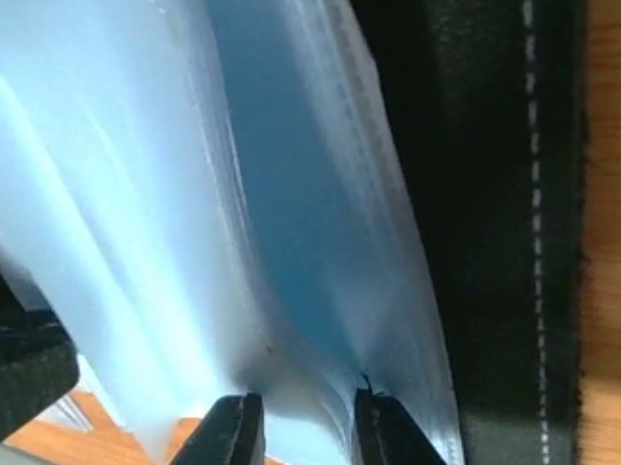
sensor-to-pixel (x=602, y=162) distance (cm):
6.2
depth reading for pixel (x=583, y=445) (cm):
9.7
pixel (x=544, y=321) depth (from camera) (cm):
7.7
